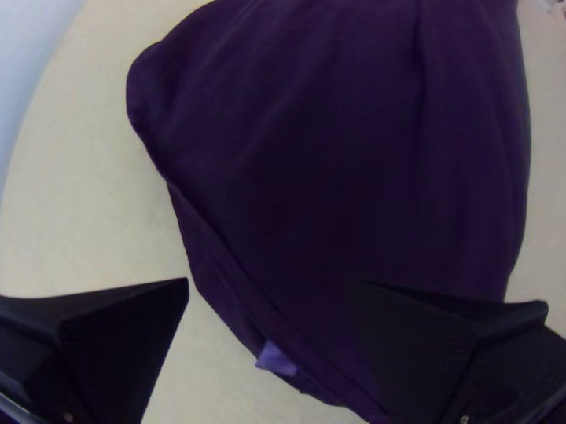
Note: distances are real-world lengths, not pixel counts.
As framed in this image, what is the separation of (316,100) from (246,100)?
0.049 meters

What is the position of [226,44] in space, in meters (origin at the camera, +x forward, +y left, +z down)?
(0.178, 0.042, -0.131)

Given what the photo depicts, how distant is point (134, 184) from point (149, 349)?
17.1 centimetres

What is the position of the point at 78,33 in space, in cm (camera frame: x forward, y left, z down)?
(23.5, 28.2, -25.7)

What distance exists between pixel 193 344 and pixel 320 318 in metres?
0.103

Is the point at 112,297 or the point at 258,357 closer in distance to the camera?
the point at 112,297

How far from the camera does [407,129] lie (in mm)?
168

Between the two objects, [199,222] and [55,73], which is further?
[55,73]

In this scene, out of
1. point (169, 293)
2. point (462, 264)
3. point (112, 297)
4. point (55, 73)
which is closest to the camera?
point (112, 297)

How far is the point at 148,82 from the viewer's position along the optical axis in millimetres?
177

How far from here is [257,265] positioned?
17.7cm

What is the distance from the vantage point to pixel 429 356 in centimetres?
5.5

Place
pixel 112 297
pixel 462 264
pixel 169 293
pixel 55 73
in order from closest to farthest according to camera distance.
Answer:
pixel 112 297 < pixel 169 293 < pixel 462 264 < pixel 55 73

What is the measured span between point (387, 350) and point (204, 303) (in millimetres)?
150

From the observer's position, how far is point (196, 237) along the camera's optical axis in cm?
18.8

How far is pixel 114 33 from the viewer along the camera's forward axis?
22.2 centimetres

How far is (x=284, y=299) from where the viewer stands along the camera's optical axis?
17.6 centimetres

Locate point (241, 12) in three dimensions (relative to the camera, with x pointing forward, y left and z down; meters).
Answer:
(0.181, 0.032, -0.168)

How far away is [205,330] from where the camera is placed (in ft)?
0.621

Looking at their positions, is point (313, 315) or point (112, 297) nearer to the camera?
point (112, 297)

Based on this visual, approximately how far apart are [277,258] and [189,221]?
0.228ft

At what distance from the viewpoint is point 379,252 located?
167mm

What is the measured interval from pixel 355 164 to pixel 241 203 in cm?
8.1
